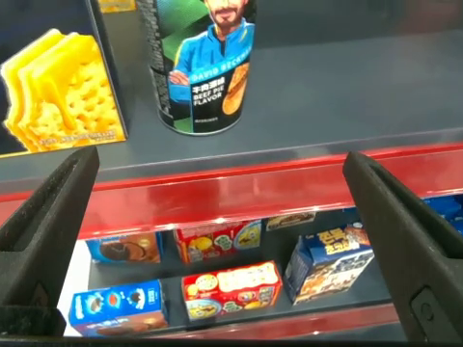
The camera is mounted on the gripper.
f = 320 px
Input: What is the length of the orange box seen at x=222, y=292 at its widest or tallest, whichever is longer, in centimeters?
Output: Approximately 14.2 cm.
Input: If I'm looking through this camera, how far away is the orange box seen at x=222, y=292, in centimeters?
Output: Approximately 45.4 cm.
